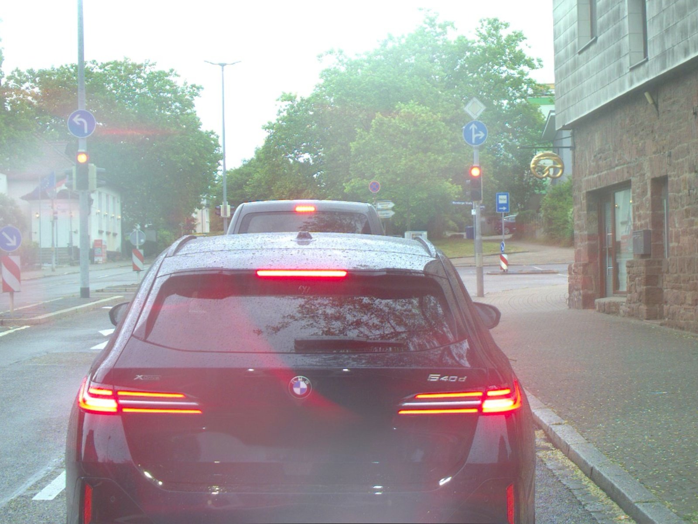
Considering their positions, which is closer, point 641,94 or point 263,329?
point 263,329

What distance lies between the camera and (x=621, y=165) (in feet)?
79.0

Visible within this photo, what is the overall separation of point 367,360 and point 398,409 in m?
0.21

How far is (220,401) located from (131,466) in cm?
39

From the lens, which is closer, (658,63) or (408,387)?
(408,387)

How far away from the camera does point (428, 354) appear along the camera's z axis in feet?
17.3

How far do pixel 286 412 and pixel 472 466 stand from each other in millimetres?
682

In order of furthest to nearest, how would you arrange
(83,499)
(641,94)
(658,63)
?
1. (641,94)
2. (658,63)
3. (83,499)

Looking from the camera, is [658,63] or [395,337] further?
[658,63]

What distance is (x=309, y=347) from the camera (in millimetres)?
5322

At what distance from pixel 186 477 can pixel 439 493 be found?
2.94ft

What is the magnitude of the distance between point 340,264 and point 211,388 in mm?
640

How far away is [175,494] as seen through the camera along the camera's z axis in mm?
5302

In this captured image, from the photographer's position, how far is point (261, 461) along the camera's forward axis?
529 cm

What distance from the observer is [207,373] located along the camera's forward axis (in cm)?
533

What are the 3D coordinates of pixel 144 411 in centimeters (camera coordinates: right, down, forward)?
(-73, 53, 533)

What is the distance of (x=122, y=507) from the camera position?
17.5 ft

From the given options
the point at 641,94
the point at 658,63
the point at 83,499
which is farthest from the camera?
the point at 641,94

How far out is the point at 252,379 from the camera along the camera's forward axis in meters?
5.32

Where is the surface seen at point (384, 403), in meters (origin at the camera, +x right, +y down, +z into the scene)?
(0.13, 0.50, 5.31)

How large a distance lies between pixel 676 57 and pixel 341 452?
50.2 ft

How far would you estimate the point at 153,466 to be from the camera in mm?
5323

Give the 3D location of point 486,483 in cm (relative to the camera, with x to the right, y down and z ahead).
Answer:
(48, 78, 527)
